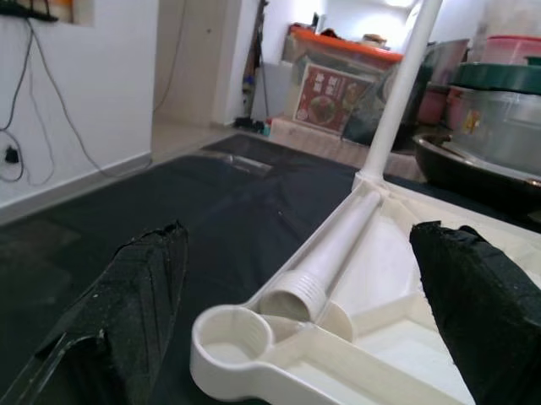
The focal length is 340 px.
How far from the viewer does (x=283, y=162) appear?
712 millimetres

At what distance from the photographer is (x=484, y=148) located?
692 mm

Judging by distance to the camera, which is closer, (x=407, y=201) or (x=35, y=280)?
(x=35, y=280)

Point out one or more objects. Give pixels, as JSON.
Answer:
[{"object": "loose white tube-shaped leg", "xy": [330, 254]}]

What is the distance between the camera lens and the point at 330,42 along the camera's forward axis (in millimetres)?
1022

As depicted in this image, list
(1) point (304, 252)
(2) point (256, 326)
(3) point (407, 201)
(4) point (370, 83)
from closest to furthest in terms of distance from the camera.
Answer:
(2) point (256, 326), (1) point (304, 252), (3) point (407, 201), (4) point (370, 83)

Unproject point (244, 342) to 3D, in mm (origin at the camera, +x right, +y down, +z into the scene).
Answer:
(-16, 91, 217)

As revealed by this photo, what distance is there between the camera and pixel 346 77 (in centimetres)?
104.2

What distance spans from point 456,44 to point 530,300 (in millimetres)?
1147

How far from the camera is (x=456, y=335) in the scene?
0.262 ft

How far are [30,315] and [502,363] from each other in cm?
28.5

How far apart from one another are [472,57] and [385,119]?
77.1 centimetres

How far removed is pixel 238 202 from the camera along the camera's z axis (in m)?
0.490

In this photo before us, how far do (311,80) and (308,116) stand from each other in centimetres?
11.1

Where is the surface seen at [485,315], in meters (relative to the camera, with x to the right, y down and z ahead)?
(0.045, 0.024, 0.071)

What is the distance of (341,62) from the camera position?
1037 mm

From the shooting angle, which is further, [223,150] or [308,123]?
[308,123]

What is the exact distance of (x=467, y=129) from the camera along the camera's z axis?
0.796 metres
